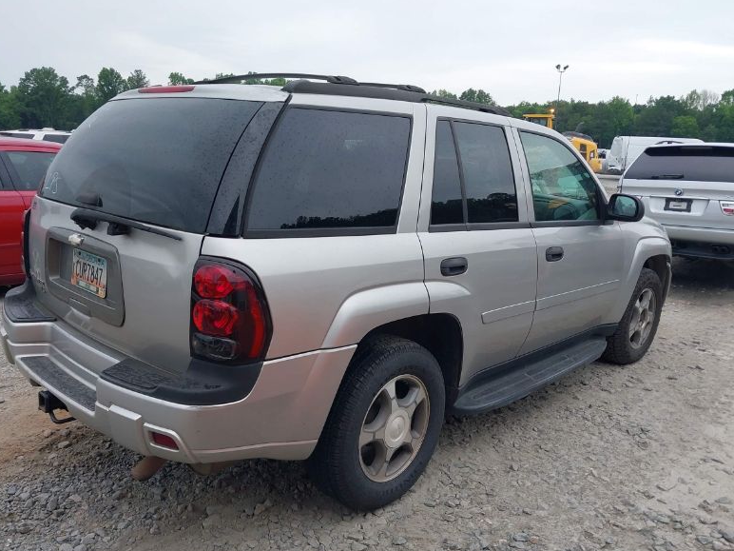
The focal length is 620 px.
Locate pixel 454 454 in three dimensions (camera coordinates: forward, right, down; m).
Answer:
(3.44, 0.49, 1.00)

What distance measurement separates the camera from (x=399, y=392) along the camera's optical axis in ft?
9.64

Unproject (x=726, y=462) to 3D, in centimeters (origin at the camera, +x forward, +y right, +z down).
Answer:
(350, 204, 106)

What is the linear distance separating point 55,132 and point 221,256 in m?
16.3

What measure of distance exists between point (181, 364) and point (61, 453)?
4.65 feet

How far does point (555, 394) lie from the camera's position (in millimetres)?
4377

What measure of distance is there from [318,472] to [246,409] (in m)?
0.60

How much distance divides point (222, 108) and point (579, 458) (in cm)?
265

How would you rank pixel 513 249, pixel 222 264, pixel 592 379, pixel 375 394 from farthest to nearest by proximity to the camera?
pixel 592 379 > pixel 513 249 > pixel 375 394 > pixel 222 264

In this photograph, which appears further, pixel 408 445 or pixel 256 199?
pixel 408 445

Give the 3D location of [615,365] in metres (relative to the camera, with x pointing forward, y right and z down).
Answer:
(5.00, 2.01, 0.73)

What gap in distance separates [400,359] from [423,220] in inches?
25.9

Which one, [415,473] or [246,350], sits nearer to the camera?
[246,350]

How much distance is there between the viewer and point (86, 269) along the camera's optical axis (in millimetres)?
2602

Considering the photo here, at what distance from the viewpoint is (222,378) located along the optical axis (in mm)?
2197

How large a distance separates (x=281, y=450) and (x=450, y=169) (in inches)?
62.7

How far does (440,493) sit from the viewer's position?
305cm

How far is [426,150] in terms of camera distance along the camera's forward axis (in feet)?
9.80

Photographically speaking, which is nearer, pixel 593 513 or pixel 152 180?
pixel 152 180

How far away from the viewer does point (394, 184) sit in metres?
2.81

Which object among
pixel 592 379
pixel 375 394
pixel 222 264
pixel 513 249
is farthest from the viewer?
pixel 592 379

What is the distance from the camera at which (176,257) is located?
2.25 m

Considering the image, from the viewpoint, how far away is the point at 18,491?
2.85 m
